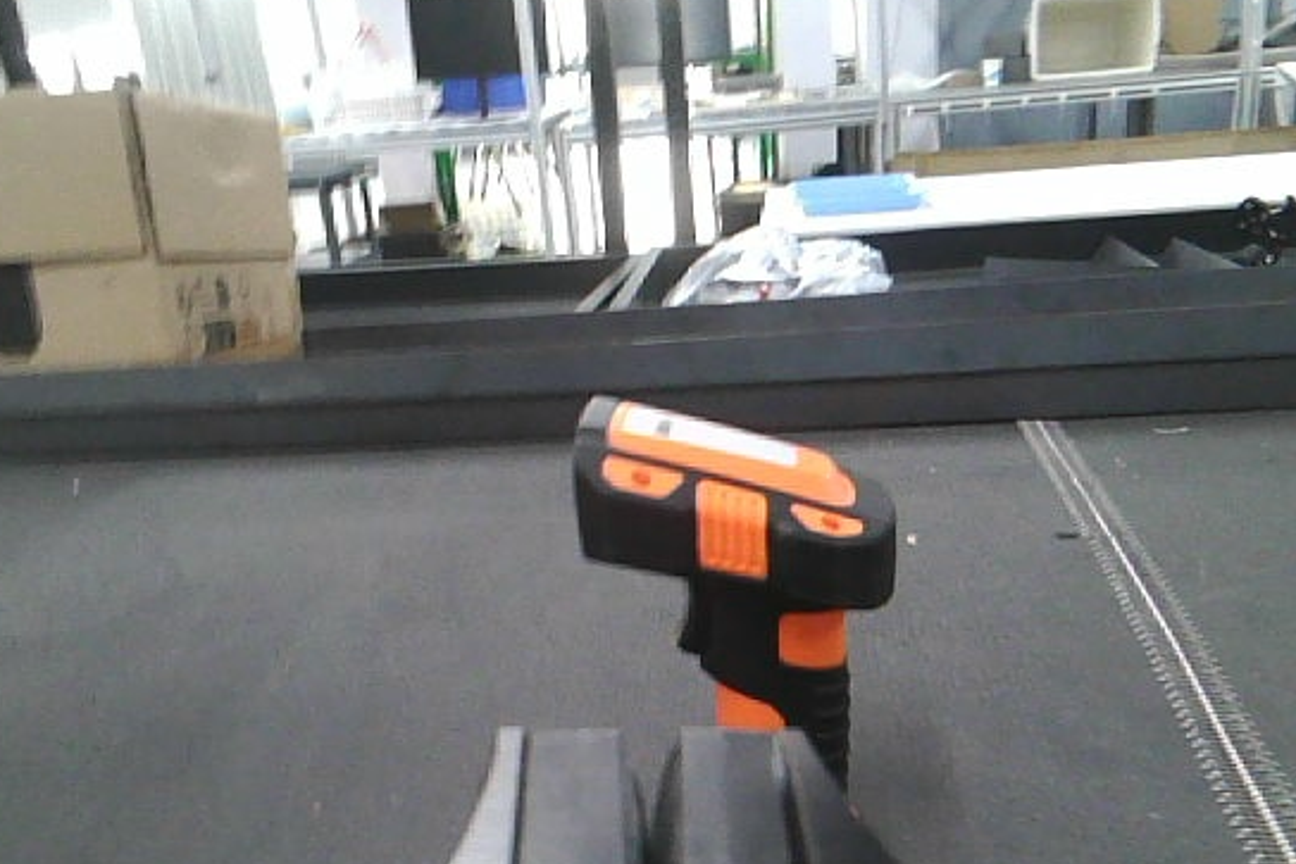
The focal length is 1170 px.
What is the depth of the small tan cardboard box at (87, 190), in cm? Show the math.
Physical size ≈ 21.6 cm
Endpoints: (83, 95), (95, 364)
Apparent size = √((95 - 83)² + (364 - 95)²) = 269 px
Depth = focal length × physical size / apparent size = 1170 × 21.6 / 269 = 93.9 cm
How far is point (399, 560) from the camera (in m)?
0.748
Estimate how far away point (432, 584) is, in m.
0.710
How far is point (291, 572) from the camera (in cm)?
74.8
